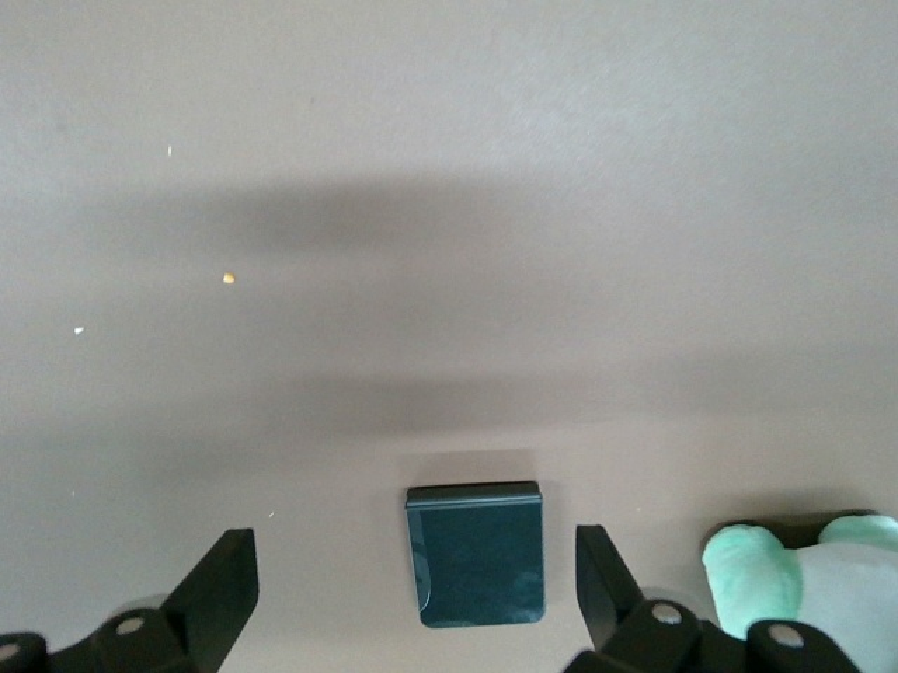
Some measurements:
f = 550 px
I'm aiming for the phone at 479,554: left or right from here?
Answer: right
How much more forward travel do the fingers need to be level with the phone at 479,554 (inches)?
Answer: ~4.7 inches
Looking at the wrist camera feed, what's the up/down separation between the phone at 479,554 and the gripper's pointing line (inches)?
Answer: 2.8 inches down
